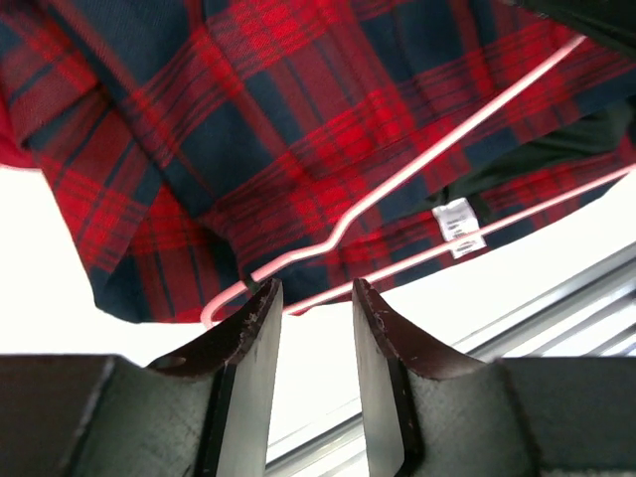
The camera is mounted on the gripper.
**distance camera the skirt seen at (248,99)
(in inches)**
8.7 in

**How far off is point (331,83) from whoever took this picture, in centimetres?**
22.3 cm

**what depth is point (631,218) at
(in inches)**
14.4 in

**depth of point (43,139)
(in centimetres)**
19.2 cm

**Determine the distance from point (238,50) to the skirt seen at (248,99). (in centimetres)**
2.6 cm

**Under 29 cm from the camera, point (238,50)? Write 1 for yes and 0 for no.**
1

